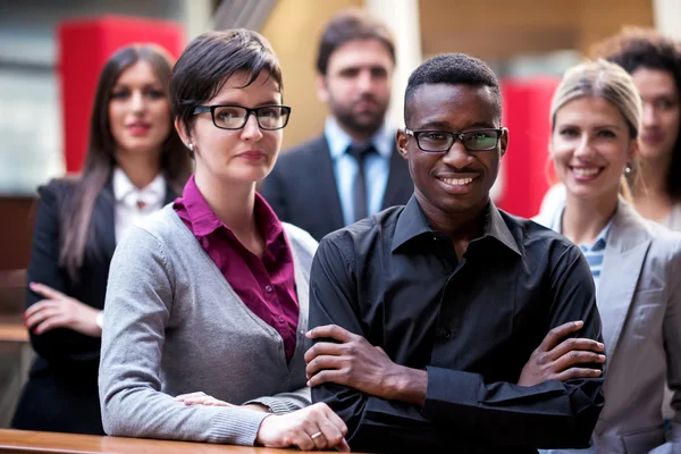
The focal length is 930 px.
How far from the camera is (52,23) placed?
15859 mm

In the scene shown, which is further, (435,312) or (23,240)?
(23,240)

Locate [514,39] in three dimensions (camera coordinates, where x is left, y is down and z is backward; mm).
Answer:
(-2765, -2981, -14828)

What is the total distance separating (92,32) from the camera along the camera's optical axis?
6.60 m

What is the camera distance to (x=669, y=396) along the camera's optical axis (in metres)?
2.87

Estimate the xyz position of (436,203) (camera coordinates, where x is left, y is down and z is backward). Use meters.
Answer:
(-0.23, -0.06, -2.27)

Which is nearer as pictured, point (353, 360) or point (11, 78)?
point (353, 360)

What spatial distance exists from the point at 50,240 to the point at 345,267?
1.67 metres

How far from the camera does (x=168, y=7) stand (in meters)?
13.4

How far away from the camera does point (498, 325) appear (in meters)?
2.21

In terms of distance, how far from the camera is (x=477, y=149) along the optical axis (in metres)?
2.22

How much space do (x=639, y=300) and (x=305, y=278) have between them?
3.08ft

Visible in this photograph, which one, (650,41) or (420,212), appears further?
(650,41)

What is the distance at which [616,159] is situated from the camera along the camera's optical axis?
2.80 meters

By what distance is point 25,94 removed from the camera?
16656mm

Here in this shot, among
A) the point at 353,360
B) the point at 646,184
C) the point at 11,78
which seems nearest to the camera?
the point at 353,360

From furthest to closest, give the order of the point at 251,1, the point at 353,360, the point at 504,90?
the point at 504,90
the point at 251,1
the point at 353,360

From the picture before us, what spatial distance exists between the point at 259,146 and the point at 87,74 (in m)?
4.56

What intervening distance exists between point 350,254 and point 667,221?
1.67 metres

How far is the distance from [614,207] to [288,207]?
1.47 metres

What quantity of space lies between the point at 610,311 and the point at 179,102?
4.34 ft

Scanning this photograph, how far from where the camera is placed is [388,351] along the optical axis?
7.41 ft

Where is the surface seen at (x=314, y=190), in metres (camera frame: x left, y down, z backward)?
(0.11, -0.15, -3.88)
